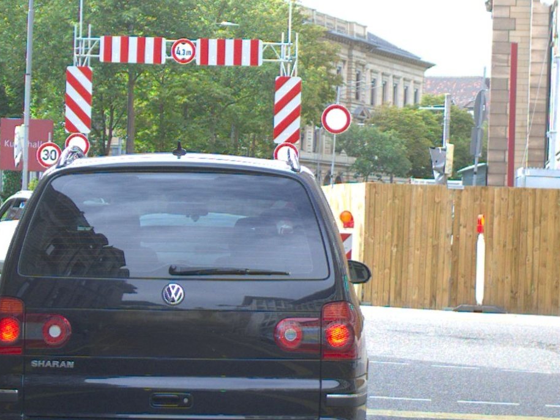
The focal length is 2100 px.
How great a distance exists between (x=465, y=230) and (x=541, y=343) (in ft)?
26.8

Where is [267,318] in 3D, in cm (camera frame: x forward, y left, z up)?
(879, 5, -45)

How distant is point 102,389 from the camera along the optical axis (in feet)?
28.8

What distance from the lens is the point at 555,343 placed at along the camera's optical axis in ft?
84.1

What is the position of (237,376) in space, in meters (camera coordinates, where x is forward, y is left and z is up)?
(8.80, 0.18, -0.69)

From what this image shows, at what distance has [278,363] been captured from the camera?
870 centimetres

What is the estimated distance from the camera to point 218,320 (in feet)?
28.3

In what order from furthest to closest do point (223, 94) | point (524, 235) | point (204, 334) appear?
point (223, 94) → point (524, 235) → point (204, 334)

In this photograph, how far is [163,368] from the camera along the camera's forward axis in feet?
29.0

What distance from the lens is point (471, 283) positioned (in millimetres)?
33508

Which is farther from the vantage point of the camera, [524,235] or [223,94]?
[223,94]

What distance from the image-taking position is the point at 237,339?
8.86 metres

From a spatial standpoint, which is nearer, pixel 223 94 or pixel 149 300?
pixel 149 300

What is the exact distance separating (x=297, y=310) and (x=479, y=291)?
24832mm

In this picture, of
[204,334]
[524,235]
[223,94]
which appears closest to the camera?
[204,334]

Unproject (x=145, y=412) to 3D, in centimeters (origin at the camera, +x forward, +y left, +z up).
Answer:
(879, 56, -84)

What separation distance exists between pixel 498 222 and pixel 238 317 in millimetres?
24744

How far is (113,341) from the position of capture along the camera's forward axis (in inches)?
347

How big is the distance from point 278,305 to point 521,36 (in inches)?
2379

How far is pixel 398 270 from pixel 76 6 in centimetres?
3463

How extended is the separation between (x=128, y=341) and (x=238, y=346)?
1.54 ft

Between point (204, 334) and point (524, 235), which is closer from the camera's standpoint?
point (204, 334)

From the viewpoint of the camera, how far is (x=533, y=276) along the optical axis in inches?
1309
